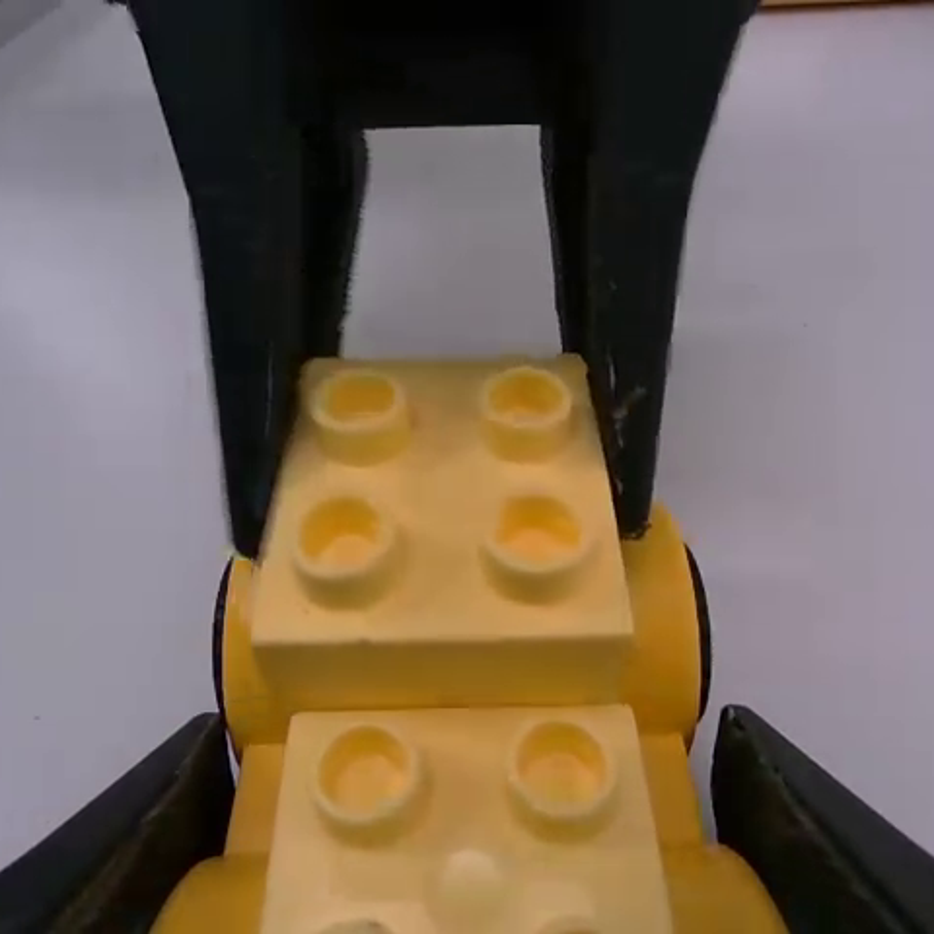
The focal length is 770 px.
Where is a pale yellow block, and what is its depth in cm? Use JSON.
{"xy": [483, 822], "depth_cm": 6.2}
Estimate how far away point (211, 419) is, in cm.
16.5
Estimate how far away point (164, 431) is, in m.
0.163
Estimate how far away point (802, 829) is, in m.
0.069
